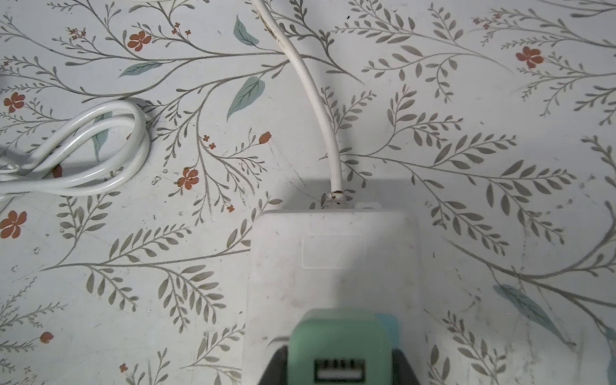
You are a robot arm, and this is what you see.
What distance separates the spot at pixel (48, 378) from the spot at pixel (396, 137) (inches)? -> About 8.8 in.
Tell me by how much the spot at pixel (430, 64) is farther from the camera than the spot at pixel (512, 205). (Unit: inches) -> About 1.1 in.
The spot at pixel (94, 347): more than 4 in from the lens or not? -> Yes.
I want to know how far the spot at pixel (82, 38) is from the camera. (Unit: inches) -> About 9.4 in.
Depth of the spot at pixel (396, 137) from the viewer (inches)? -> About 7.2 in.
